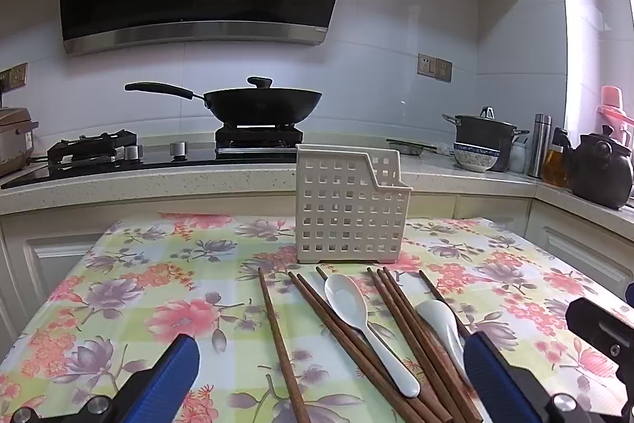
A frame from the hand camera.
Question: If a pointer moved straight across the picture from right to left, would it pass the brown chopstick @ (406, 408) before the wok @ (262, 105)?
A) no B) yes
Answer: B

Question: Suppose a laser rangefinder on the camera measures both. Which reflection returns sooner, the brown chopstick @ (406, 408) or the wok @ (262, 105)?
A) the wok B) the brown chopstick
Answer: B

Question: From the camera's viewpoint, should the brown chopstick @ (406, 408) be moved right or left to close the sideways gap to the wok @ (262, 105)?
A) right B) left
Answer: B

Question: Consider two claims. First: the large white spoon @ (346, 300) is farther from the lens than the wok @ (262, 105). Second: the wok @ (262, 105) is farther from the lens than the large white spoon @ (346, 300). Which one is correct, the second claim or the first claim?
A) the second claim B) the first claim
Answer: A

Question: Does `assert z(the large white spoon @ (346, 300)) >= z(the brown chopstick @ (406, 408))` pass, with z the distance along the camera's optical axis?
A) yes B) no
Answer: A

